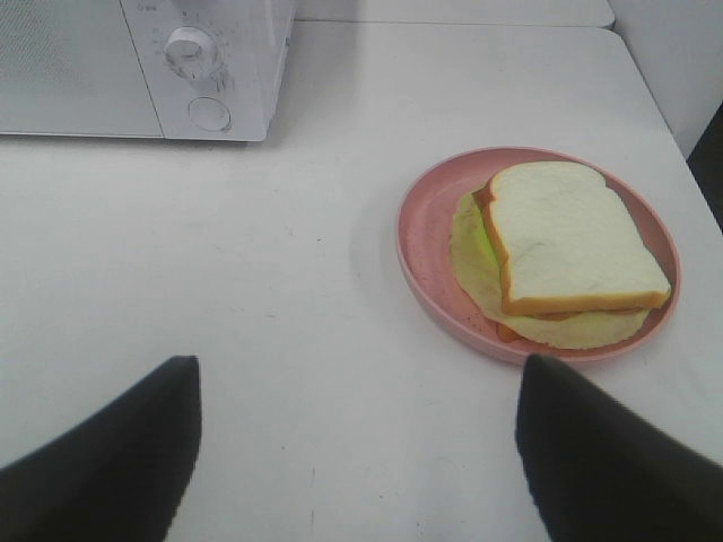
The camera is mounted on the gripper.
> Compared with the jaws, is the salmon-pink round plate near (425, 244) on the left or the right?
right
> How far is it, along the gripper's heading, from the fingertips to the salmon-pink round plate near (425, 244), in centimeters? Leave out the unit.
32.0
